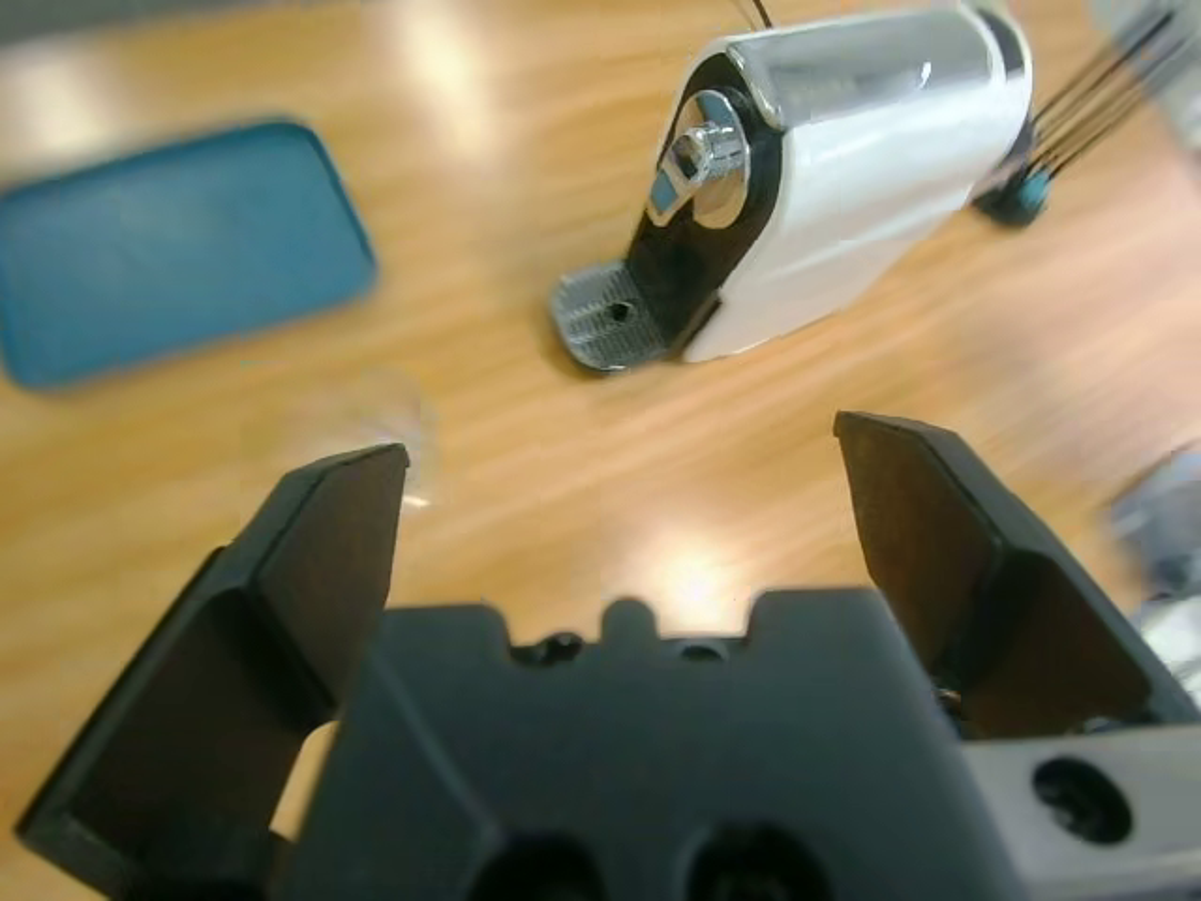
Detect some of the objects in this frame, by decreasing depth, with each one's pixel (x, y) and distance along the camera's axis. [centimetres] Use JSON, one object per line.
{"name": "clear plastic object", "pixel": [304, 421], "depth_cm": 37.8}
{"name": "blue tray", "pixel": [145, 256], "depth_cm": 37.5}

